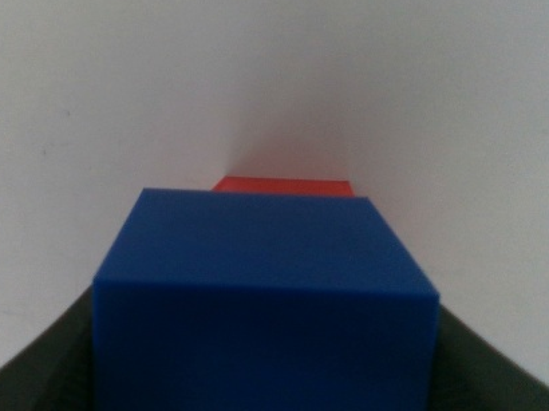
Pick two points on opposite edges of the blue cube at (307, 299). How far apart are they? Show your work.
True size: about 5.6 cm
Opposite edges: (93, 299), (438, 299)
Size in pixels = 438 - 93 = 345 px
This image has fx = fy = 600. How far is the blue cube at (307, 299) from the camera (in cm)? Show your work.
Distance from the camera = focal length * true size / size in pixels = 600 * 5.6 / 345 = 9.7 cm
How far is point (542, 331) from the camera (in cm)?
22.9
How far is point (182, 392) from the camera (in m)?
0.101
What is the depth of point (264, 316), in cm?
10.0
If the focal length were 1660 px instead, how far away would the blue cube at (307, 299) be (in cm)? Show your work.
Distance from the camera = focal length * true size / size in pixels = 1660 * 5.6 / 345 = 26.9 cm
